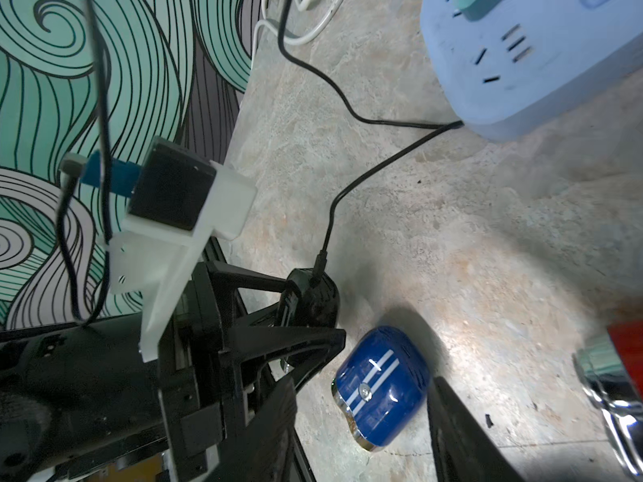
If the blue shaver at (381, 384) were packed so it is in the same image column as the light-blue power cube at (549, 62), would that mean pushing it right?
Yes
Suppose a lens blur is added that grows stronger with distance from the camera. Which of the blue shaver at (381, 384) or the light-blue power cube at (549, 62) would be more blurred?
The blue shaver
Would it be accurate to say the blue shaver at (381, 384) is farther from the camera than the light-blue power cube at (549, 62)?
Yes
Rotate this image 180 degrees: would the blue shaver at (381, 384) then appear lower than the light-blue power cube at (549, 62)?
No
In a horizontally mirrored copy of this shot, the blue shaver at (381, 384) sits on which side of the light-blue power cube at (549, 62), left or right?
Right
